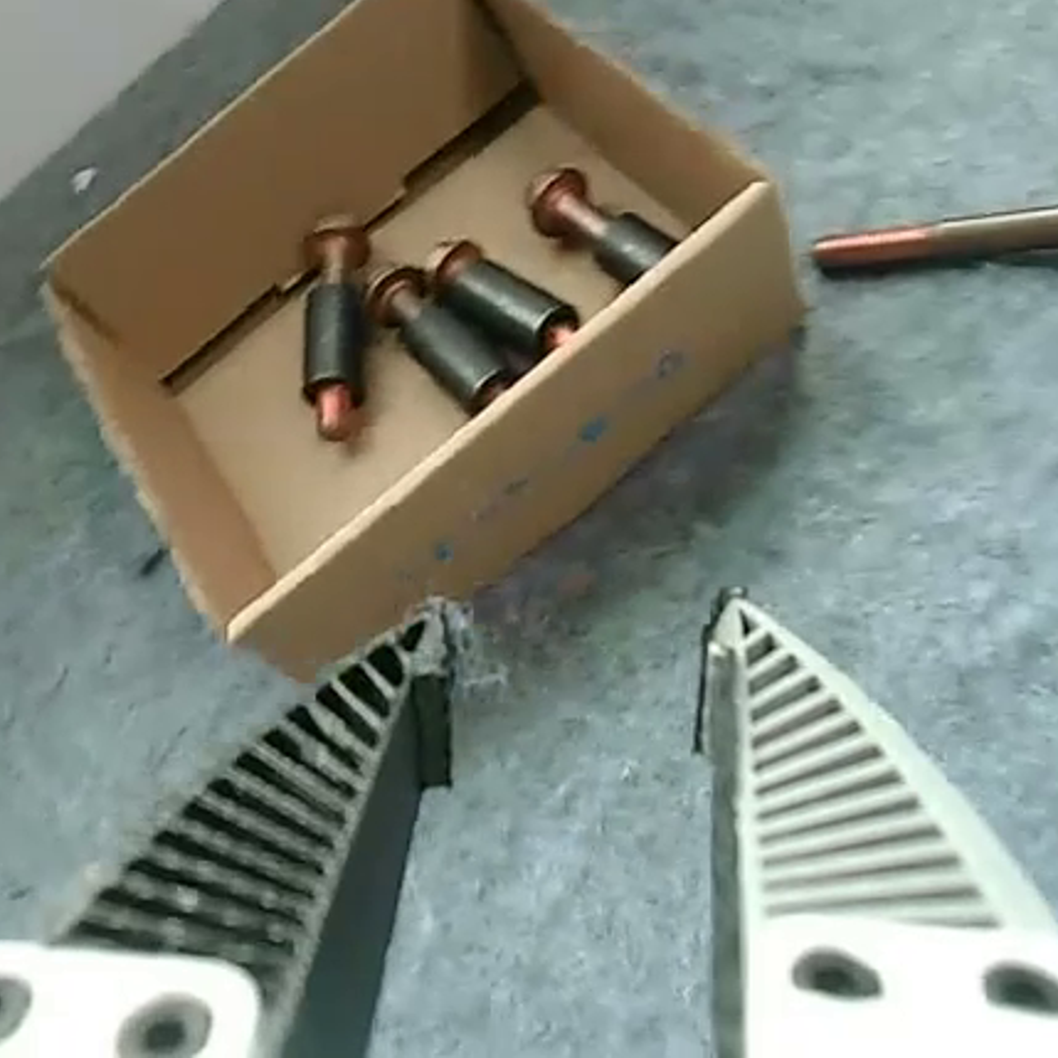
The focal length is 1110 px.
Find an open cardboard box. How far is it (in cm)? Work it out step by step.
Location: (541, 435)
Edges: (152, 519), (659, 95)
Apparent span = √((659 - 152)² + (519 - 95)²) = 661 px
Actual span ≈ 15.8 cm
Depth = focal length · actual span / apparent span = 1110 · 15.8 / 661 = 26.5 cm
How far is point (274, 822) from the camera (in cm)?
9.5
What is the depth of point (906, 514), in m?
0.247
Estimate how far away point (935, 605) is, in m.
0.236
